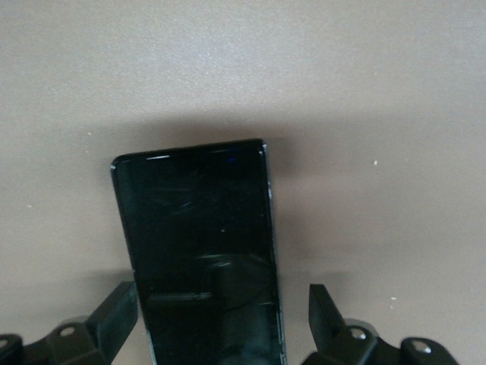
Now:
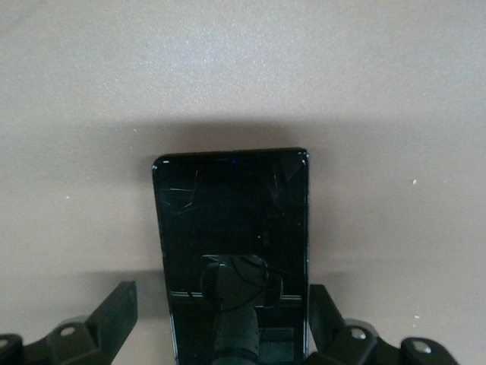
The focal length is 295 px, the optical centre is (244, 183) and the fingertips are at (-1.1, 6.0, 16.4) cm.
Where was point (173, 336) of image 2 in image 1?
[148, 335]
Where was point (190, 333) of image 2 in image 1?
[164, 330]
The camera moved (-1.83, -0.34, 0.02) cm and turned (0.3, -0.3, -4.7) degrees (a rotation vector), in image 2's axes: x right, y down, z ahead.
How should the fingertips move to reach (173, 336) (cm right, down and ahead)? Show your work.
In image 1: (148, 335)
Lens distortion: small
Corrected for the turn = (148, 335) rotated by (-0.3, 0.3, 4.7) degrees = (137, 328)
Shift in x = 137 − 173 = -36 px
Pixels from centre = 137 − 244 = -107 px
Depth = (focal length × move right − pixels from centre × move ahead) / shift = (295 × (-1.83) − (-107) × 0.02) / (-36) = (-539.85 − (-2.14)) / (-36) = -537.71 / (-36) = 14.9 cm
Right of the camera = (x − centre x) × depth / focal length = (173 − 244) × 14.9 / 295 = -3.6 cm
Down from the camera = (y − centre y) × depth / focal length = (336 − 183) × 14.9 / 295 = 7.7 cm
From the fingertips = (right, down, depth) − fingertips = (-3.6, 7.7, 14.9) − (-1.1, 6.0, 16.4) = (-2.5, 1.7, -1.5) cm
Would the fingertips close on that exact spot? maybe
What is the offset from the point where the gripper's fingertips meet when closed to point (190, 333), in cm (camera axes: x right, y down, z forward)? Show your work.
In image 1: (164, 330)
Lens distortion: small
Corrected for the turn = (164, 330) rotated by (-0.3, 0.3, 4.7) degrees = (154, 325)
Shift in x = 154 − 190 = -36 px
Pixels from centre = 154 − 244 = -90 px
Depth = (focal length × move right − pixels from centre × move ahead) / shift = (295 × (-1.83) − (-90) × 0.02) / (-36) = (-539.85 − (-1.8)) / (-36) = -538.05 / (-36) = 14.9 cm
Right of the camera = (x − centre x) × depth / focal length = (190 − 244) × 14.9 / 295 = -2.7 cm
Down from the camera = (y − centre y) × depth / focal length = (333 − 183) × 14.9 / 295 = 7.6 cm
From the fingertips = (right, down, depth) − fingertips = (-2.7, 7.6, 14.9) − (-1.1, 6.0, 16.4) = (-1.6, 1.6, -1.5) cm
Would the fingertips close on that exact spot? maybe
